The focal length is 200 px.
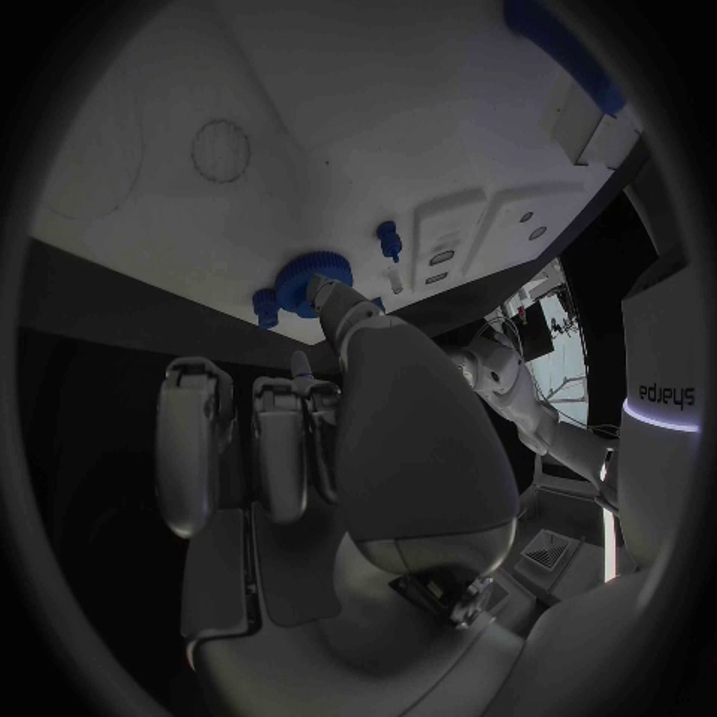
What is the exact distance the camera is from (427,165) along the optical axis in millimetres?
83

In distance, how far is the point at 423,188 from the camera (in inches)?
3.87

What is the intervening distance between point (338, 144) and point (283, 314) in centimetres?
14.3

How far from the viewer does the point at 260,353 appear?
0.869 feet

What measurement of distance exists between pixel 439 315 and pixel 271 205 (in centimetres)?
39.7

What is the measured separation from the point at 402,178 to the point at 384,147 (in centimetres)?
2.2

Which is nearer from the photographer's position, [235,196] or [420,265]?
[235,196]

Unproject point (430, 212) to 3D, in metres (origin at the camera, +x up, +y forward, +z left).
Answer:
(0.075, 0.111, -0.050)

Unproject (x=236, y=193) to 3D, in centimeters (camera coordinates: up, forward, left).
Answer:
(5.8, 6.8, 5.2)

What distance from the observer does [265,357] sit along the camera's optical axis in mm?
290

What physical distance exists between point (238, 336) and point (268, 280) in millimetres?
94

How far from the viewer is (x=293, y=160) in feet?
0.218

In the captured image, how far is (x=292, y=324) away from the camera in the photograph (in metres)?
0.218

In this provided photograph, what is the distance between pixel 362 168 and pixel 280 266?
0.075m

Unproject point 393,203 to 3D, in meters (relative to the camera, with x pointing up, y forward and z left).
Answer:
(0.074, 0.106, -0.024)

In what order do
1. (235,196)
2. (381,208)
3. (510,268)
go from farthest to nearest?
(510,268) → (381,208) → (235,196)

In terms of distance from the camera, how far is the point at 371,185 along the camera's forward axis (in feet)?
0.296

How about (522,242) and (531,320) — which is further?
(531,320)

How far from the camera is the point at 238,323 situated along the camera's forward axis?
0.561 ft

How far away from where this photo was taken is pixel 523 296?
1189 millimetres

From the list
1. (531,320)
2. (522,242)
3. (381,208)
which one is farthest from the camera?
(531,320)
